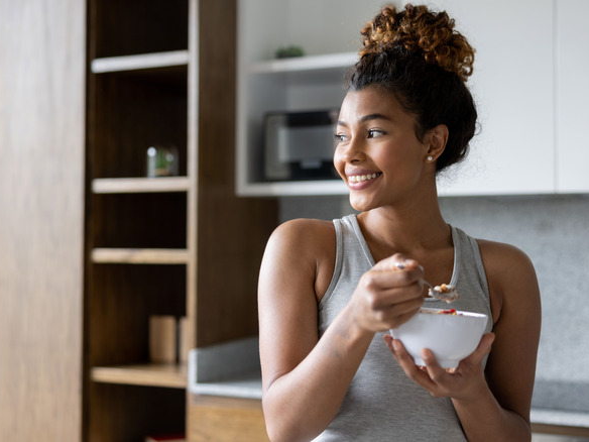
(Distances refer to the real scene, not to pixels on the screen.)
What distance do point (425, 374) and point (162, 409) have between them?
6.11 ft

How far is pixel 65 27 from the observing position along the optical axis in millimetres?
2361

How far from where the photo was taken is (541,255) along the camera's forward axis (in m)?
2.29

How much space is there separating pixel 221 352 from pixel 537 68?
120 centimetres

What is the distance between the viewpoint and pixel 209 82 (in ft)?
7.42

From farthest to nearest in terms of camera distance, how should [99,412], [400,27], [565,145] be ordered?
[99,412] → [565,145] → [400,27]

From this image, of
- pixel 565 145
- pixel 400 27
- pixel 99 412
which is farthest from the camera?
pixel 99 412

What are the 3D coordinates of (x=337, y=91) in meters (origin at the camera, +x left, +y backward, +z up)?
(-0.14, -2.52, 0.42)

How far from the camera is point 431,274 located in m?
1.18

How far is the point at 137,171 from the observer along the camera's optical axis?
257 centimetres

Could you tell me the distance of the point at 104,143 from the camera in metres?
2.39

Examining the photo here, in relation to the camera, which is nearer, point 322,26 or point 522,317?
point 522,317

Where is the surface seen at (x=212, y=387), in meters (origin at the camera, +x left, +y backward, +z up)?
(0.23, -2.16, -0.46)

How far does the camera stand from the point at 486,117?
203 cm

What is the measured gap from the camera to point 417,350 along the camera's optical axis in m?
0.92

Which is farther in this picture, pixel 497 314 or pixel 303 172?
pixel 303 172

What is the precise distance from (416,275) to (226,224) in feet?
5.05

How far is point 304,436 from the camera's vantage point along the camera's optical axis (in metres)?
1.02

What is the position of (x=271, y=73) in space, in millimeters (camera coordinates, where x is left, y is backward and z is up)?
(69, -2376, 453)

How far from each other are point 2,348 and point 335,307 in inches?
64.0

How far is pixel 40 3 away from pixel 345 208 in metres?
1.14

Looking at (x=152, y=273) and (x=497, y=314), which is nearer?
(x=497, y=314)

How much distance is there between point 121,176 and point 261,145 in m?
0.46
